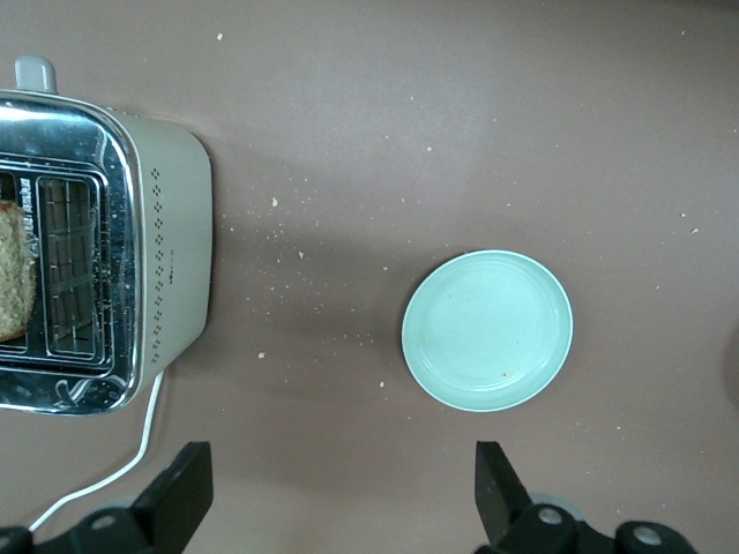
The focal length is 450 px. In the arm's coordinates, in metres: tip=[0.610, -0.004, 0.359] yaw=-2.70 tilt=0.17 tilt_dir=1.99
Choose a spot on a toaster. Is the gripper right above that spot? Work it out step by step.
Toaster: at (106, 185)
Spot straight below the gripper: (364, 255)
Gap right in the image ≈ -0.179 m
Gap up in the image ≈ 0.092 m
Image right, in the arm's axes = (cos(yaw), sin(yaw)) = (cos(-2.70), sin(-2.70)) = (-0.904, -0.427)
Image up, in the arm's axes = (-sin(yaw), cos(yaw)) = (0.427, -0.904)
Move = gap right × image right + gap up × image up = -0.179 × (-0.904, -0.427) + 0.092 × (0.427, -0.904) = (0.201, -0.007) m
New position = tip + move = (0.610, -0.004) + (0.201, -0.007) = (0.811, -0.011) m
Length of the move = √(0.201² + (-0.007)²) = 0.201 m
Lined up (within 0.02 m)? 0.201 ≥ 0.02, so no
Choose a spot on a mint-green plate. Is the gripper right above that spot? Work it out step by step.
Mint-green plate: at (489, 320)
Spot straight below the gripper: (364, 255)
Gap right in the image ≈ 0.144 m
Gap up in the image ≈ -0.080 m
Image right, in the arm's axes = (cos(yaw), sin(yaw)) = (cos(-2.70), sin(-2.70)) = (-0.904, -0.427)
Image up, in the arm's axes = (-sin(yaw), cos(yaw)) = (0.427, -0.904)
Move = gap right × image right + gap up × image up = 0.144 × (-0.904, -0.427) + (-0.080) × (0.427, -0.904) = (-0.164, 0.011) m
New position = tip + move = (0.610, -0.004) + (-0.164, 0.011) = (0.446, 0.007) m
Length of the move = √((-0.164)² + 0.011²) = 0.164 m
Lined up (within 0.02 m)? 0.164 ≥ 0.02, so no
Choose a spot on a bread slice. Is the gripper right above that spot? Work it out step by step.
Bread slice: at (16, 264)
Spot straight below the gripper: (364, 255)
Gap right in the image ≈ -0.258 m
Gap up in the image ≈ 0.035 m (measured in the arm's xy plane; from this camera angle, the point appears below the landing spot)
Image right, in the arm's axes = (cos(yaw), sin(yaw)) = (cos(-2.70), sin(-2.70)) = (-0.904, -0.427)
Image up, in the arm's axes = (-sin(yaw), cos(yaw)) = (0.427, -0.904)
Move = gap right × image right + gap up × image up = -0.258 × (-0.904, -0.427) + 0.035 × (0.427, -0.904) = (0.248, 0.079) m
New position = tip + move = (0.610, -0.004) + (0.248, 0.079) = (0.858, 0.075) m
Length of the move = √(0.248² + 0.079²) = 0.260 m
Lined up (within 0.02 m)? 0.260 ≥ 0.02, so no
